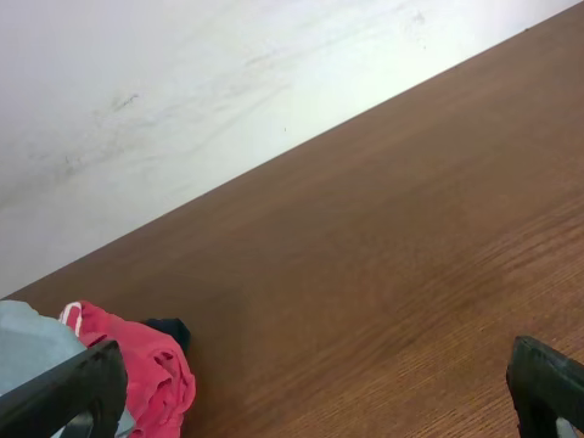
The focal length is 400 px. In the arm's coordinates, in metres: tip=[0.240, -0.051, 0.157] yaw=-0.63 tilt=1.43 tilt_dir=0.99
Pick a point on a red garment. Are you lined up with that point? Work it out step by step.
Red garment: pixel (161, 378)
Spot straight below the gripper: below the picture
Error right in the picture ≈ -0.153 m
Error up in the picture ≈ 0.098 m
Picture right, in the arm's axes = (cos(yaw), sin(yaw)) = (cos(-0.63), sin(-0.63)) = (0.808, -0.589)
Picture up, in the arm's axes = (-sin(yaw), cos(yaw)) = (0.589, 0.808)
Move = error right × picture right + error up × picture up = -0.153 × (0.808, -0.589) + 0.098 × (0.589, 0.808) = (-0.066, 0.169) m
New position = tip + move = (0.240, -0.051) + (-0.066, 0.169) = (0.174, 0.118) m
Length of the move = √((-0.066)² + 0.169²) = 0.181 m
Lined up (within 0.02 m)? 0.181 ≥ 0.02, so no
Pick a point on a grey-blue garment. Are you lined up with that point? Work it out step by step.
Grey-blue garment: pixel (15, 342)
Spot straight below the gripper: below the picture
Error right in the picture ≈ -0.204 m
Error up in the picture ≈ 0.089 m
Picture right, in the arm's axes = (cos(yaw), sin(yaw)) = (cos(-0.63), sin(-0.63)) = (0.808, -0.589)
Picture up, in the arm's axes = (-sin(yaw), cos(yaw)) = (0.589, 0.808)
Move = error right × picture right + error up × picture up = -0.204 × (0.808, -0.589) + 0.089 × (0.589, 0.808) = (-0.112, 0.192) m
New position = tip + move = (0.240, -0.051) + (-0.112, 0.192) = (0.128, 0.141) m
Length of the move = √((-0.112)² + 0.192²) = 0.222 m
Lined up (within 0.02 m)? 0.222 ≥ 0.02, so no
